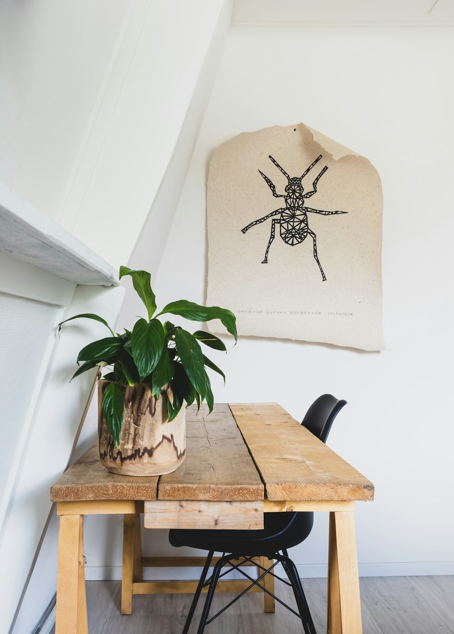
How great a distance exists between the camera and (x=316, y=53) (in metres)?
2.22

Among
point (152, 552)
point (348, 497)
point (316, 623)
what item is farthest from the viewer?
point (152, 552)

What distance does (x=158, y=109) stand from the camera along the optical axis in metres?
1.25

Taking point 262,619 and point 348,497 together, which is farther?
point 262,619

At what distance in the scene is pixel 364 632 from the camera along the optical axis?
5.18 feet

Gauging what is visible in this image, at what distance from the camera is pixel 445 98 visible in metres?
2.20

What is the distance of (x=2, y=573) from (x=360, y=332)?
1648 millimetres

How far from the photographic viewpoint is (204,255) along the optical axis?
2.10 m

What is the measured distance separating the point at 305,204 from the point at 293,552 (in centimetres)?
161

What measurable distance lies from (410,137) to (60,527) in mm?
2243

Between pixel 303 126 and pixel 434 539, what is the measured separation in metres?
2.04

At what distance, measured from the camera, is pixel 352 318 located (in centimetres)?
204

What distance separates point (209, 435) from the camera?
1271 millimetres

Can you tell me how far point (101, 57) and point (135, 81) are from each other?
0.39ft

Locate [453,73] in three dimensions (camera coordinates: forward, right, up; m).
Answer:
(2.21, 1.15, 1.23)

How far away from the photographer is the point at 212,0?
1298 mm

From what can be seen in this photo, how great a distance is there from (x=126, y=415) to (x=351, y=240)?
1.54m

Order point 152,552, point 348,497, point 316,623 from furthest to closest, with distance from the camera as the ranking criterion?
point 152,552, point 316,623, point 348,497

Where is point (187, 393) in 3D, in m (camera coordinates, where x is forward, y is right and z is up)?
(0.91, -0.08, -0.16)

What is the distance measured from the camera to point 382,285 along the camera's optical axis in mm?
2104

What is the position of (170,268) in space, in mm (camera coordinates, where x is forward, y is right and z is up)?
(2094, -273, 233)

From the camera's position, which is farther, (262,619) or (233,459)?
(262,619)

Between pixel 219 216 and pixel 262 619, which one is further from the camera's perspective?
pixel 219 216
